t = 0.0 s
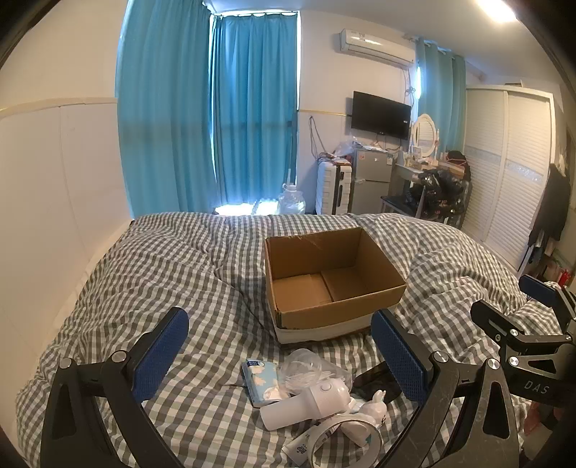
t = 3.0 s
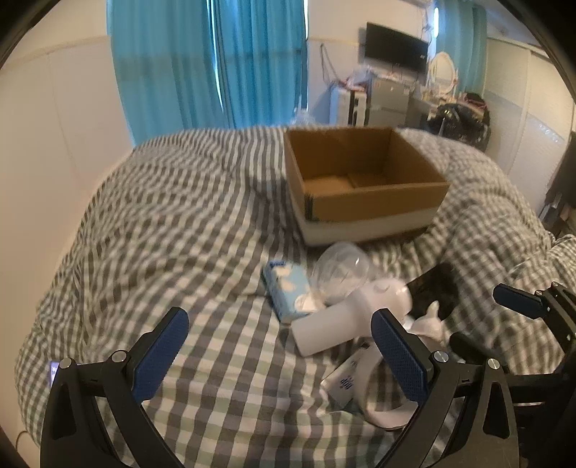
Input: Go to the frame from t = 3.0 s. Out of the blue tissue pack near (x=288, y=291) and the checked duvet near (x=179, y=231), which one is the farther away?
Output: The checked duvet.
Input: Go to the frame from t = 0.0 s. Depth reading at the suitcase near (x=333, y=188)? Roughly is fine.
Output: 2.01 m.
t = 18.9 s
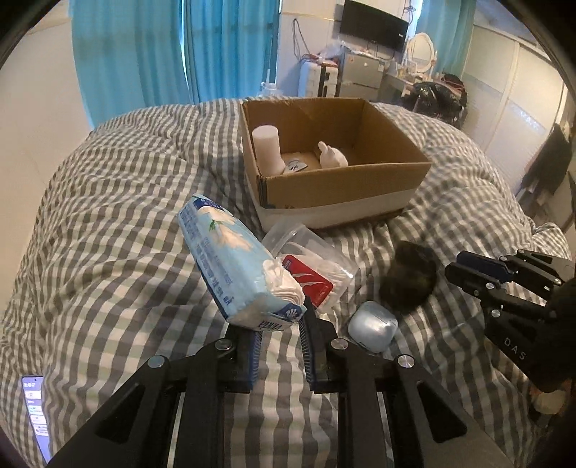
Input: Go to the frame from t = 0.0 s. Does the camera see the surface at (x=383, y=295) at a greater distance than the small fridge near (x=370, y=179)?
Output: No.
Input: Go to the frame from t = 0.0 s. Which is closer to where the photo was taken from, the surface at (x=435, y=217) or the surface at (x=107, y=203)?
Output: I'd say the surface at (x=107, y=203).
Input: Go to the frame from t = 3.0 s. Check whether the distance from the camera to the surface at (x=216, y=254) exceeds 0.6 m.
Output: No.
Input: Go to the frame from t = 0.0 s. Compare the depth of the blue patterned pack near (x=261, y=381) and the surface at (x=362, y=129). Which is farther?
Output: Looks like the surface at (x=362, y=129).
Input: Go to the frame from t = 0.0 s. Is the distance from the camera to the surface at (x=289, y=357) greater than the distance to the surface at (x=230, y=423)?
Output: Yes.
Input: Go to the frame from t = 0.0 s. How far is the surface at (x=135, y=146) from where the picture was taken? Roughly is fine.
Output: Roughly 0.90 m.
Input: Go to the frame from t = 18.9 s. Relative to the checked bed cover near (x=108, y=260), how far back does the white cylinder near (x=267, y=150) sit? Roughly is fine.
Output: I'd say 0.10 m.
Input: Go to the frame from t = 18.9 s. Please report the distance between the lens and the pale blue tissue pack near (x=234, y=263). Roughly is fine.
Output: Looks like 0.08 m.
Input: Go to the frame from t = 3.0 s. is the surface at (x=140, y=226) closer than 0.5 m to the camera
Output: Yes.
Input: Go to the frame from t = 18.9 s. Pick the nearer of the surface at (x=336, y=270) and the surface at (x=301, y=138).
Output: The surface at (x=336, y=270) is the nearer one.
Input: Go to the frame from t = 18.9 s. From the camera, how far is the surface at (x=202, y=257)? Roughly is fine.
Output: Its depth is about 0.09 m.
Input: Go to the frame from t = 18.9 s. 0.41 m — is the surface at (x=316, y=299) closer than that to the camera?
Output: Yes.
